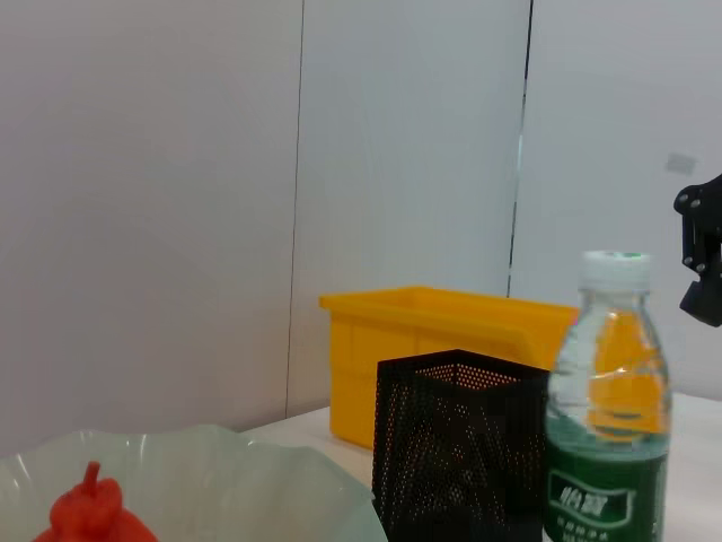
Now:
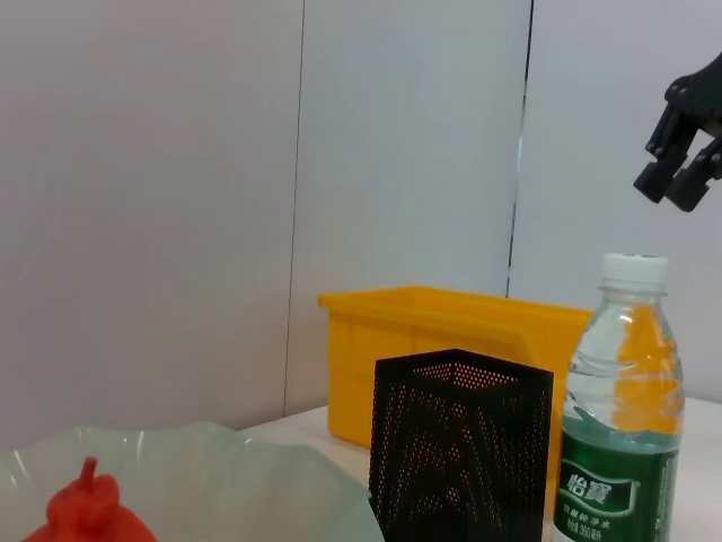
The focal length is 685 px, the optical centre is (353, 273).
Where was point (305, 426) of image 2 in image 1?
[307, 427]
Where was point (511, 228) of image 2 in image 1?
[512, 227]
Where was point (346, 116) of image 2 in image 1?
[346, 117]
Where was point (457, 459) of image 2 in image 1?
[460, 459]
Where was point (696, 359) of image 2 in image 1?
[698, 357]
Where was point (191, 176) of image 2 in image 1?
[191, 178]
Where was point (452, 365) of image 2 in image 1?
[455, 365]
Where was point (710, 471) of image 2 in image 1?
[713, 469]
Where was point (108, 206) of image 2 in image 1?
[109, 208]
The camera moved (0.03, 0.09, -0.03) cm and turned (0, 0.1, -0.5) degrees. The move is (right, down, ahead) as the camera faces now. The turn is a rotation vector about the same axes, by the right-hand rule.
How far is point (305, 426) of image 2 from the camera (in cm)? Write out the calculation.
Same point in image 1: (307, 427)
Lens distortion: small
With the camera's turn undone = (307, 427) rotated by (0, -0.1, 0.5) degrees = (304, 427)
Parallax in x = 304 - 305 = -1 px, too small to triangulate
Estimated depth ~ 59.3 cm
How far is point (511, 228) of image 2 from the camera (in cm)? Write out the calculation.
Same point in image 1: (512, 227)
Lens distortion: small
With the camera's turn undone = (512, 227) rotated by (0, -0.1, 0.5) degrees = (511, 228)
Parallax in x = 511 - 511 = 0 px, too small to triangulate
Estimated depth ~ 90.9 cm
